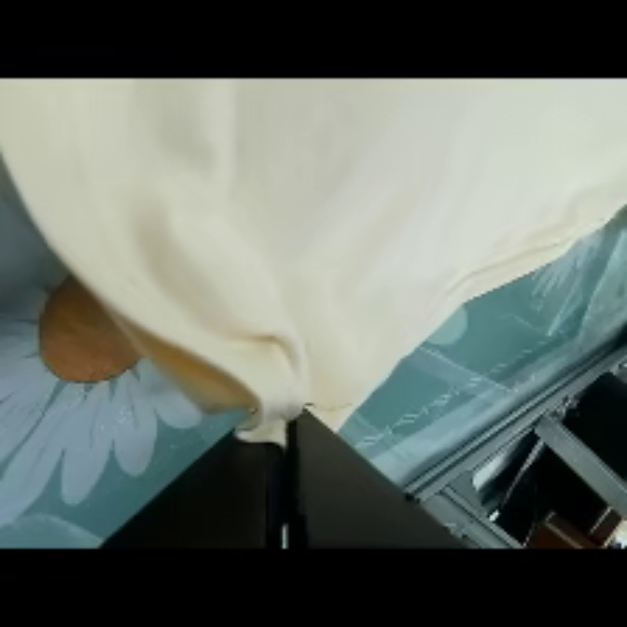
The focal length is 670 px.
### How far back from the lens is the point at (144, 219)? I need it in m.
Its depth is about 0.151 meters.

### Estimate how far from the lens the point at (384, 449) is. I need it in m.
0.366 meters from the camera.

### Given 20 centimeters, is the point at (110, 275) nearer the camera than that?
yes

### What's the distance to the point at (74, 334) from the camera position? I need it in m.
I'd estimate 0.160 meters.

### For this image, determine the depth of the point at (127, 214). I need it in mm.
Estimated at 148 millimeters.

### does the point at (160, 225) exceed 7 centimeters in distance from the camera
yes

